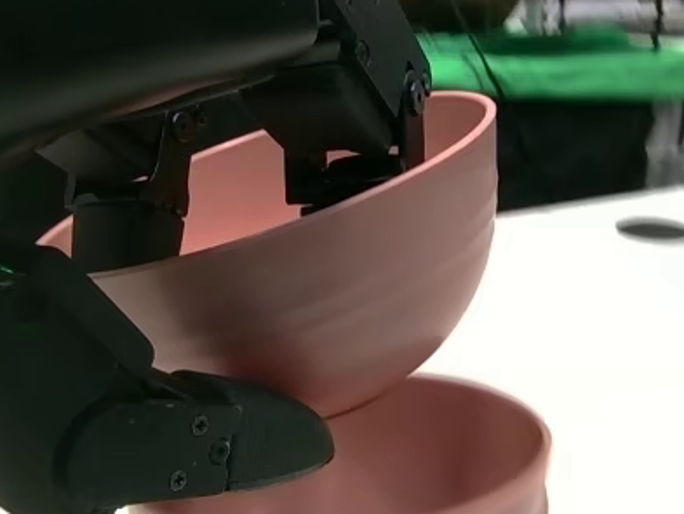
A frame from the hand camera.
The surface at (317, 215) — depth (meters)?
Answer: About 0.123 m.
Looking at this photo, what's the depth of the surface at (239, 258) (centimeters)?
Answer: About 12.2 cm.
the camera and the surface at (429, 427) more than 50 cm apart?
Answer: No.
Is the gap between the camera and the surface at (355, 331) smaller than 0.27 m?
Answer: Yes.
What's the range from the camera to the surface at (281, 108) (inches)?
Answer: About 4.8 in.
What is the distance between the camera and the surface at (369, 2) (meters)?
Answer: About 0.117 m.
